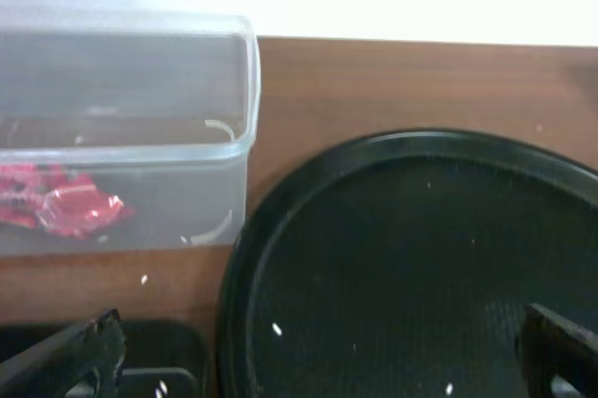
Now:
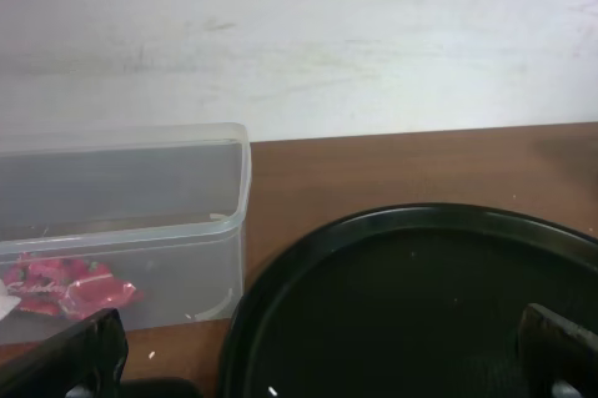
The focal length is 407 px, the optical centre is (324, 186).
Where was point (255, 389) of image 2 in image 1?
[258, 326]
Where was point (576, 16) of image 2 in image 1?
out of view
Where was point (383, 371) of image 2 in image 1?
[394, 312]
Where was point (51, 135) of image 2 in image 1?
[15, 6]
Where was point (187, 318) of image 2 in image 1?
[183, 242]
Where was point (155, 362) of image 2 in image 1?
[148, 288]
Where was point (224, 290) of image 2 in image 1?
[225, 216]
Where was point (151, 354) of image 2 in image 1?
[144, 279]
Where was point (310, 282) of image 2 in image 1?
[317, 208]
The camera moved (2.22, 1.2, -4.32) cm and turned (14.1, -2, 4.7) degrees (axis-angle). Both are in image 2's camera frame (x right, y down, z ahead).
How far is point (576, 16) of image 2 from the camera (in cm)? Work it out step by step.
Same point in image 1: out of view, so can't triangulate
Depth ~ 60.2 cm
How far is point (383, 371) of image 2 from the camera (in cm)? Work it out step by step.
Same point in image 1: (394, 312)
Lens distortion: small
With the camera's turn undone = (394, 312) rotated by (-14.1, 2, -4.7) degrees = (434, 427)
Parallax in y = 427 - 371 = 56 px
Pixels from centre = 427 - 186 = 241 px
Depth = (focal length * move down - pixels from centre * move ahead) / parallax = (407 * 1.2 - 241 * (-4.32)) / 56 = (488.4 - (-1041.12)) / 56 = 1529.52 / 56 = 27.3 cm
